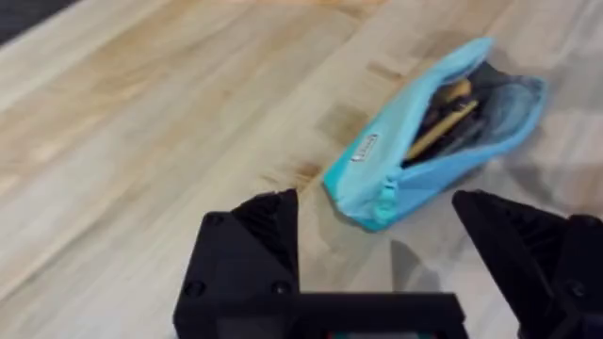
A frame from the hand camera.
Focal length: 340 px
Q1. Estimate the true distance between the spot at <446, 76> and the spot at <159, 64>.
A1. About 32.4 cm

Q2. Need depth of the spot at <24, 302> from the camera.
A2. About 29.4 cm

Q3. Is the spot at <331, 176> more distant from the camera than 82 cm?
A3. No

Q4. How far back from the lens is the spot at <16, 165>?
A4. About 35.1 cm

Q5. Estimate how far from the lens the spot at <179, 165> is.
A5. About 35.9 cm

